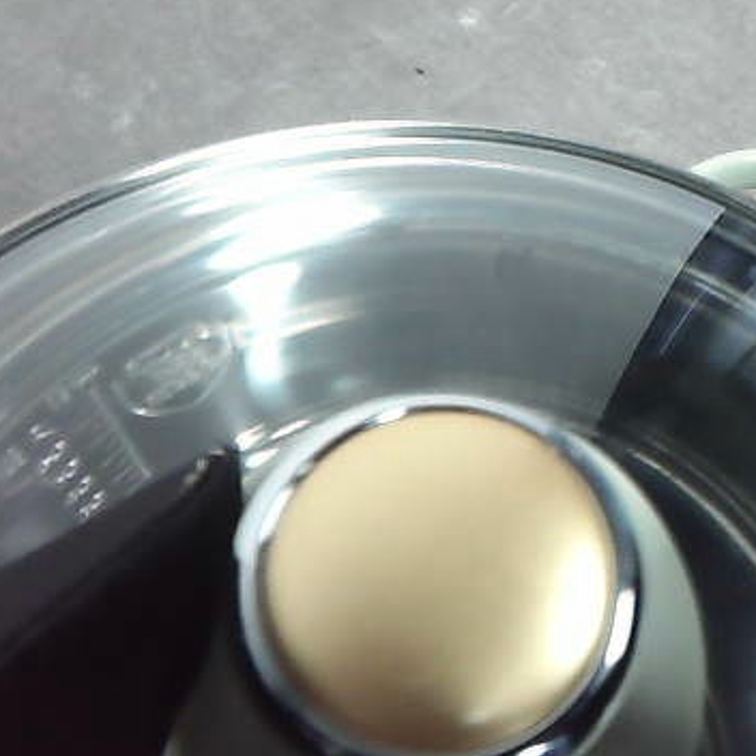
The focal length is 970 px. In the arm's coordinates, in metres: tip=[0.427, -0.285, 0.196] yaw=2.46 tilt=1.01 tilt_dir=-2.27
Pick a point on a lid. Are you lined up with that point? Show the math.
Lid: at (252, 288)
Where the gripper would land if lowered vertically: (518, 475)
Gap right in the image ≈ -0.055 m
Gap up in the image ≈ 0.063 m
Image right, in the arm's axes = (cos(yaw), sin(yaw)) = (cos(2.46), sin(2.46)) = (-0.777, 0.630)
Image up, in the arm's axes = (-sin(yaw), cos(yaw)) = (-0.630, -0.777)
Move = gap right * image right + gap up * image up = -0.055 * (-0.777, 0.630) + 0.063 * (-0.630, -0.777) = (0.003, -0.084) m
Goal = tip + move = (0.427, -0.285) + (0.003, -0.084) = (0.430, -0.369) m
Distance to move = sqrt(0.003^2 + (-0.084)^2) = 0.084 m
Lined up (within 0.02 m)? 0.084 >= 0.02, so no
